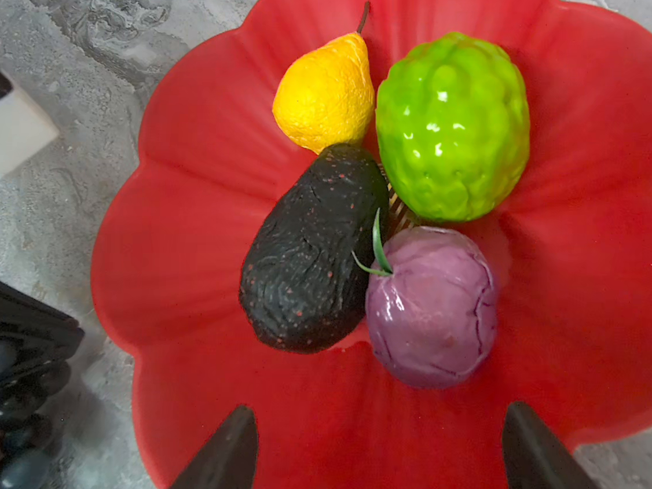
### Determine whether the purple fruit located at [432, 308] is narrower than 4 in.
yes

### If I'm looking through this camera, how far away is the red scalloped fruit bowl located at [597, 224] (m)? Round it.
0.16 m

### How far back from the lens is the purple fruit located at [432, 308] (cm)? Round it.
13 cm

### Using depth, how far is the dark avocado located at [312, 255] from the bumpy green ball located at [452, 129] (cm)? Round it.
7 cm

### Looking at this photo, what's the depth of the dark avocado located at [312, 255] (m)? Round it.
0.15 m

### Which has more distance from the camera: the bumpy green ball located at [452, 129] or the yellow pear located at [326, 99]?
the yellow pear

